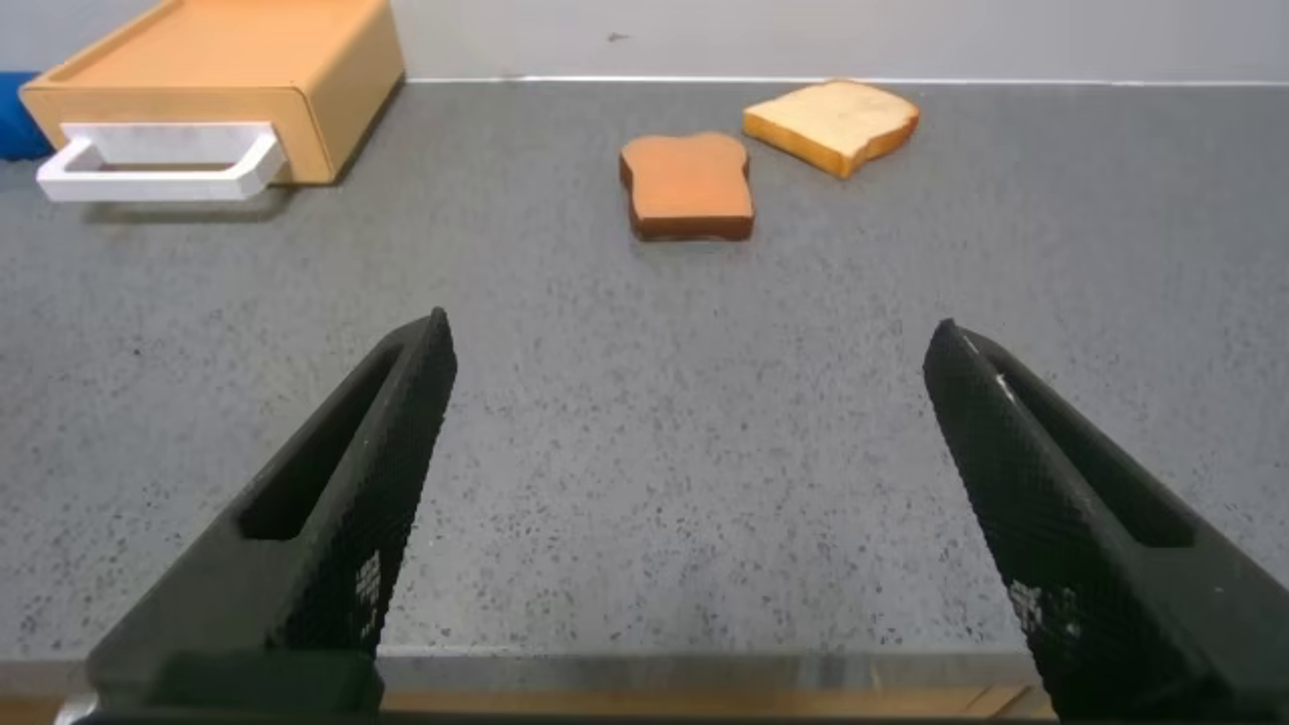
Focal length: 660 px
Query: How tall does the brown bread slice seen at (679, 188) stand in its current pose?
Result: approx. 2.3 cm
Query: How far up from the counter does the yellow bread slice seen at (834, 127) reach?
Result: approx. 2.0 cm
